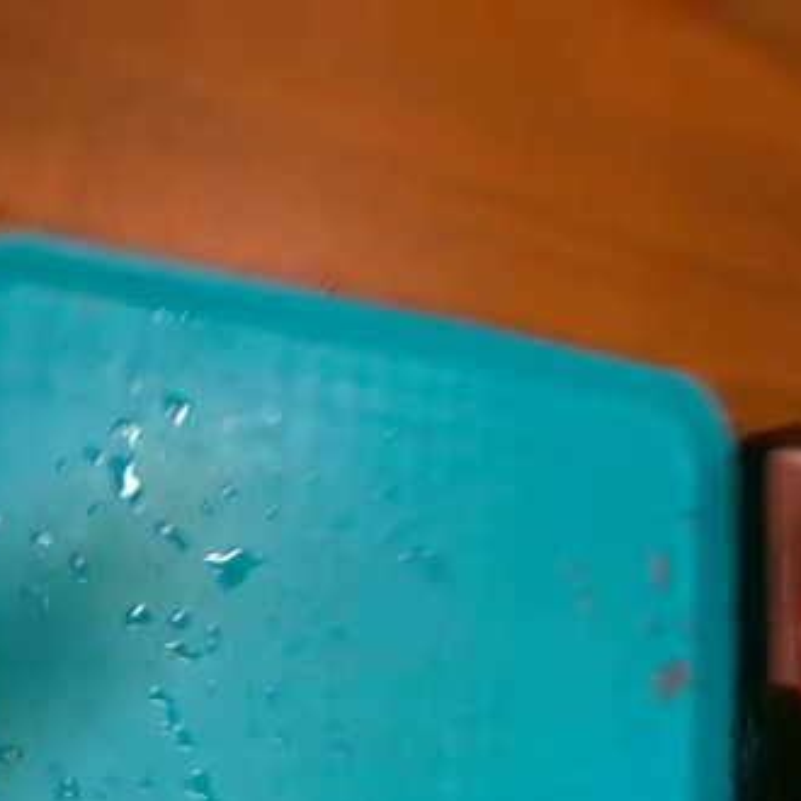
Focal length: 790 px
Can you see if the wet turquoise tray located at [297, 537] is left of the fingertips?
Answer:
yes
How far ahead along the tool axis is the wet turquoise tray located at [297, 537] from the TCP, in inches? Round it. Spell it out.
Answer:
eight inches
